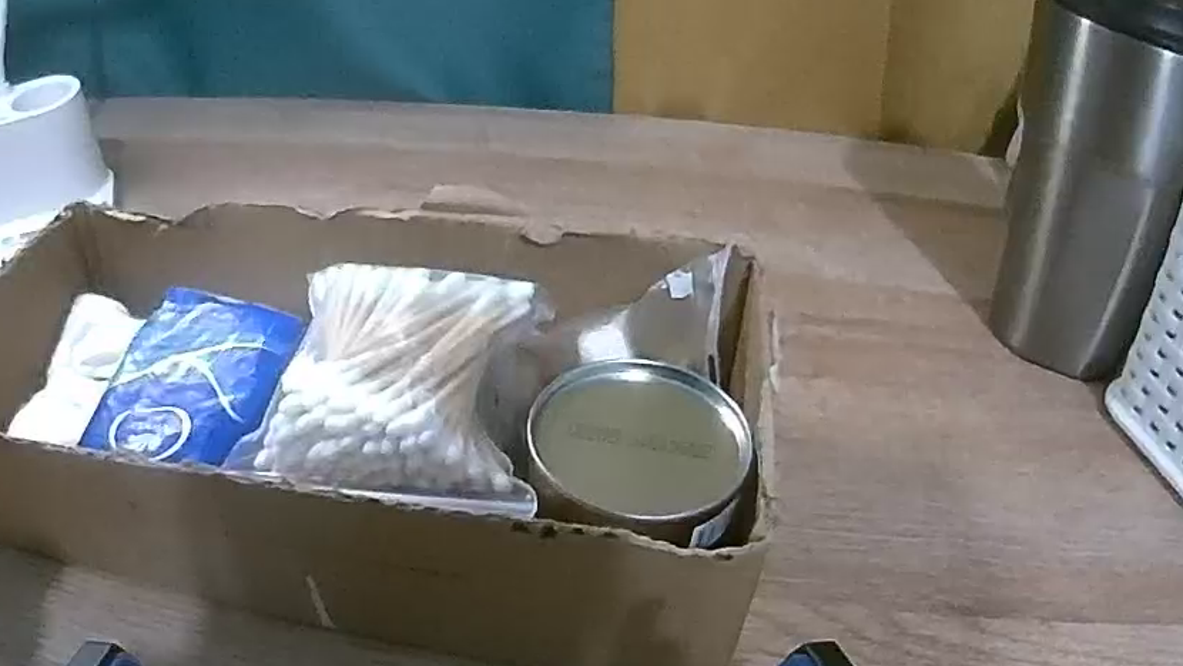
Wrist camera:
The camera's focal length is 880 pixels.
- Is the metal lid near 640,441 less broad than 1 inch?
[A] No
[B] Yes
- [A]
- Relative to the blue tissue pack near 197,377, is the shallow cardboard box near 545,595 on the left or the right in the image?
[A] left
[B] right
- [B]
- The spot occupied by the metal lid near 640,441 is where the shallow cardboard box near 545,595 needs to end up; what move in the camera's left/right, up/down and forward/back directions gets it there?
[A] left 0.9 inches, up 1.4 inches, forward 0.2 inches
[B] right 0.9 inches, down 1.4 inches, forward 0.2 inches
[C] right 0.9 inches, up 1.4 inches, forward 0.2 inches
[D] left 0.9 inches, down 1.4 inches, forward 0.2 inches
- [C]
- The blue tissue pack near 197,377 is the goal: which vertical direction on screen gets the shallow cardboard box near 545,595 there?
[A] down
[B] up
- [B]
